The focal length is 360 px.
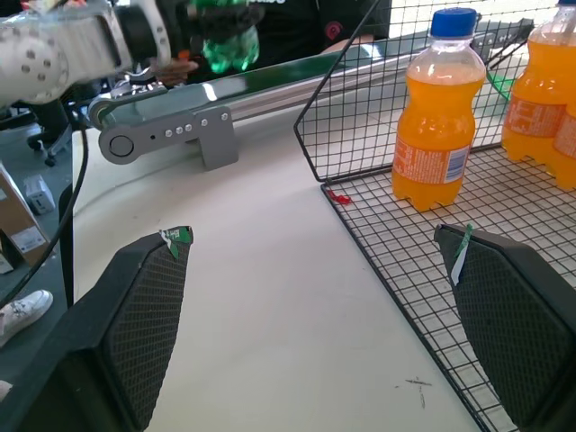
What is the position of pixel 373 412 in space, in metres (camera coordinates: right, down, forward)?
(0.048, 0.108, 0.192)

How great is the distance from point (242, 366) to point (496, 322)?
6.95 inches

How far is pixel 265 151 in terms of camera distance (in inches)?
17.45

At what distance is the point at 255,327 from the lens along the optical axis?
0.241m

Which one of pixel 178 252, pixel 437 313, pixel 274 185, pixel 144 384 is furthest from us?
pixel 274 185

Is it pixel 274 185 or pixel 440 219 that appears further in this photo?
pixel 274 185

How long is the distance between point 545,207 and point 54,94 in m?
0.441

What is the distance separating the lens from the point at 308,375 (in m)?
0.211

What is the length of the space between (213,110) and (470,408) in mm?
342

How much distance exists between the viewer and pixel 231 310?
253 millimetres

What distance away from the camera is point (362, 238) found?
0.302m

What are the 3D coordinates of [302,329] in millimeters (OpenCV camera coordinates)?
(13, 77, 236)

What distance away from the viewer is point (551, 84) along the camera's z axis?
1.053 feet

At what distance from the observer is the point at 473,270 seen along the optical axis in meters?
0.081

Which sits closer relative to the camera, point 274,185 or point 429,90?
point 429,90

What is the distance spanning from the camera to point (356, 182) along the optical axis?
37.1 cm

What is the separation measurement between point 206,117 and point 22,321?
1177mm

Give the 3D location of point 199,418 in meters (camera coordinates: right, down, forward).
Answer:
(-0.047, 0.114, 0.195)

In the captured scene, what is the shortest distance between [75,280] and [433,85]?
0.324m

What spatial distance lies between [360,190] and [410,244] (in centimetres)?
8.7

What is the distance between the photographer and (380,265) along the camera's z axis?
10.84 inches

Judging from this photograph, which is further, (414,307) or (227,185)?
(227,185)

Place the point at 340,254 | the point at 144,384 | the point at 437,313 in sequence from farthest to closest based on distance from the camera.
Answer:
the point at 340,254 > the point at 437,313 > the point at 144,384
